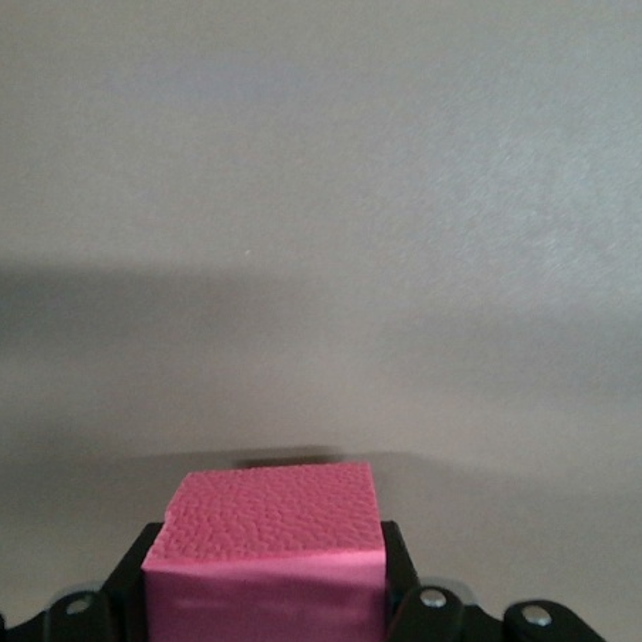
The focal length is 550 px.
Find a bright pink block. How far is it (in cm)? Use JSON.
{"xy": [263, 567], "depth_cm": 13.2}
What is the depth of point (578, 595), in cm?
20.9
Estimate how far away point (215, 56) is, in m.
0.180
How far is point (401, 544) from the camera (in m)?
0.140
